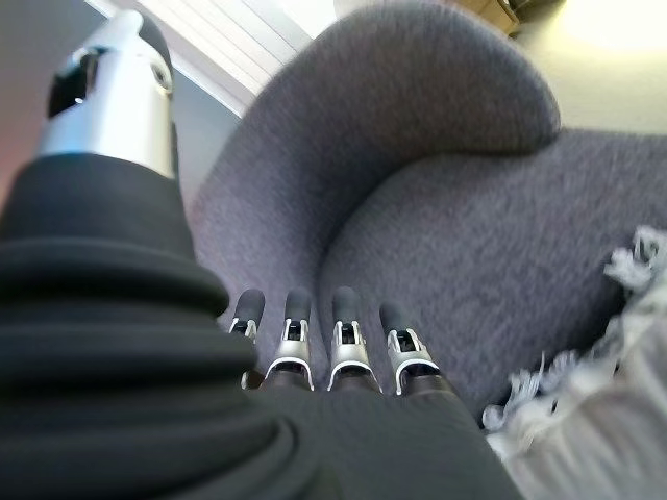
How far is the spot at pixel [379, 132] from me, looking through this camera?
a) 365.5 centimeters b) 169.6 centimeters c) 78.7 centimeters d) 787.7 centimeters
c
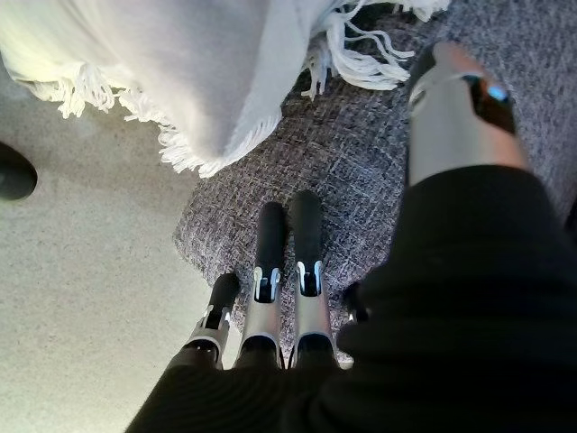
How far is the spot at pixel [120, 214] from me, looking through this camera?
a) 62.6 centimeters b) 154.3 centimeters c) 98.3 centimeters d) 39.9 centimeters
d
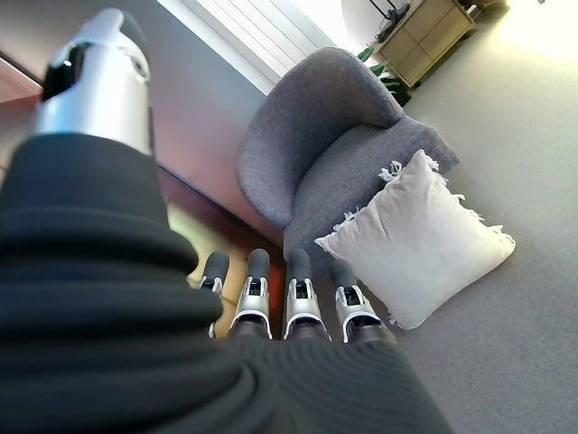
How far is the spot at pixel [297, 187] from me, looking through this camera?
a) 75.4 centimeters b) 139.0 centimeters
b
